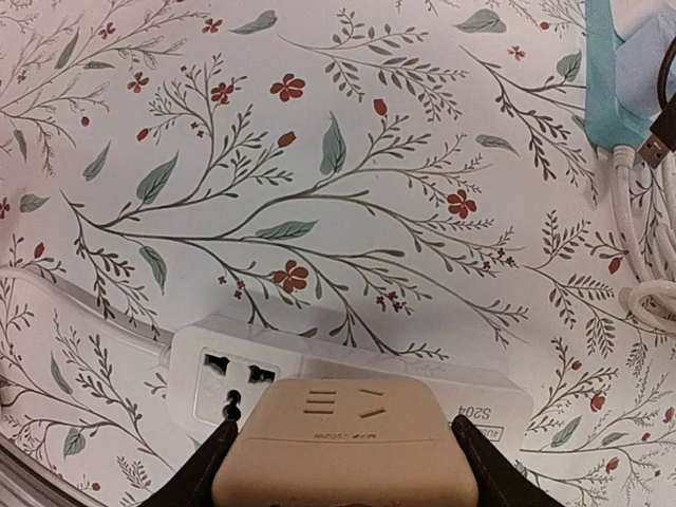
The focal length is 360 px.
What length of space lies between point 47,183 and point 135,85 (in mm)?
84

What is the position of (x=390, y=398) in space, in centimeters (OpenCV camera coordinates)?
(1.4, 4.1, 9.4)

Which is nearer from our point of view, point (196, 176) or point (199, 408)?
point (199, 408)

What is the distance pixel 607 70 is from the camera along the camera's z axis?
0.477 feet

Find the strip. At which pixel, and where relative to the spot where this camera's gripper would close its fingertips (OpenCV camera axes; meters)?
[227, 374], offset (-0.046, -0.003, 0.042)

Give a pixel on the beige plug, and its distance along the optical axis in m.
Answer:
(340, 423), 0.080 m

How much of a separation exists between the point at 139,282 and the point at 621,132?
26.8 centimetres

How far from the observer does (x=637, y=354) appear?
160 mm

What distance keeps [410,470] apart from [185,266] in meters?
0.144

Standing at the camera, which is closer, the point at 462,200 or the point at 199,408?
the point at 199,408

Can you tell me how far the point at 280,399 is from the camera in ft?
0.304

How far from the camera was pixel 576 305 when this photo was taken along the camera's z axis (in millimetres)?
163

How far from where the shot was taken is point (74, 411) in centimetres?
16.4

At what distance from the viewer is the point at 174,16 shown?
0.576ft

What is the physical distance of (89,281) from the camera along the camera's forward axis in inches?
6.62

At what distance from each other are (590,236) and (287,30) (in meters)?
0.202

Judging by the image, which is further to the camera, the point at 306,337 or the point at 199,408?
the point at 306,337

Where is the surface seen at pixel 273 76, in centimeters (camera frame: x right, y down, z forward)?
(-3.5, -9.1, 17.2)

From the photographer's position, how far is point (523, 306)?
16.4 centimetres
